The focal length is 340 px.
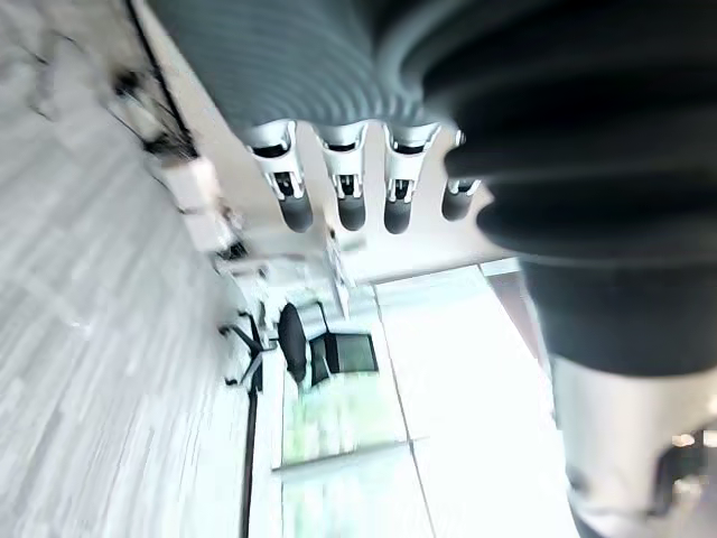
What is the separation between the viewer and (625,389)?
0.075 m

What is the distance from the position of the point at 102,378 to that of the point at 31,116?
2.431 feet

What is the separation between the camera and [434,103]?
0.210 feet

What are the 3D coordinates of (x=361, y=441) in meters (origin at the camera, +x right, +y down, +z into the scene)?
(-0.040, 0.962, 2.003)

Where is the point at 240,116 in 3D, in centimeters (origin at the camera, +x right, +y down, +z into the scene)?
(-3.1, -4.0, 8.2)

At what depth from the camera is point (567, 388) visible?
3.45 inches

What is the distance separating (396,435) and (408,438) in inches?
2.94

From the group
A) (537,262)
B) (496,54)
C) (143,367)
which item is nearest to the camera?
(496,54)

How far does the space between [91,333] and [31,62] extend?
0.770 meters

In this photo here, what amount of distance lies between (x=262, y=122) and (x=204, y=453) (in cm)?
171.0

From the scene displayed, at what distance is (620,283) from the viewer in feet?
0.214

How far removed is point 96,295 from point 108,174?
0.450m

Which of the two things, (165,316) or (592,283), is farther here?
(165,316)

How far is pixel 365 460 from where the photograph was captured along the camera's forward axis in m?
1.957

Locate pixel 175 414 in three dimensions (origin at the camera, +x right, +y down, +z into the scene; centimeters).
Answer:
(-74.1, 51.7, 129.2)

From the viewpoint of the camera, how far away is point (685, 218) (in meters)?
0.049

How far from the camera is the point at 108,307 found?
1.049m

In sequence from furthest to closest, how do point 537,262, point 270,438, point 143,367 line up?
point 270,438 > point 143,367 > point 537,262

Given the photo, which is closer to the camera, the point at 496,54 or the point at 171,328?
the point at 496,54

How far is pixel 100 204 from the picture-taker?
43.17 inches

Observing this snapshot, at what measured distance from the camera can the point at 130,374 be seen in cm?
109.0

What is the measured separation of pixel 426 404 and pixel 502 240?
2.237m

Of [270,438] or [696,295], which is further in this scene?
[270,438]
